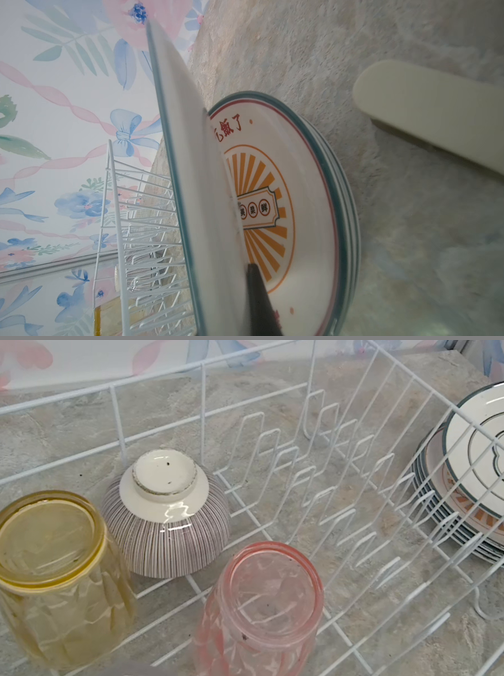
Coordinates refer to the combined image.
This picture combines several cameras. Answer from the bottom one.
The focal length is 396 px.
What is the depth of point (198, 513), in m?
0.309
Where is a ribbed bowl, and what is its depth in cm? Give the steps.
Location: (164, 523)
Opposite edges: (138, 457), (198, 570)
Size in the image = √((198 − 138)² + (570 − 457)²) = 128 px
Real size ≈ 9.6 cm
Distance from the camera = focal length × real size ÷ size in the image = 396 × 9.6 ÷ 128 = 29.7 cm
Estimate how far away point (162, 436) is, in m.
0.450
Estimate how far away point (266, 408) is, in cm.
51.8
